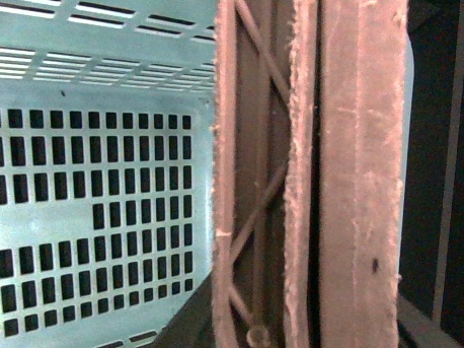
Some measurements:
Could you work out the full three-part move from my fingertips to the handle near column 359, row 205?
Right by 0.4 inches, up by 1.2 inches, back by 0.5 inches.
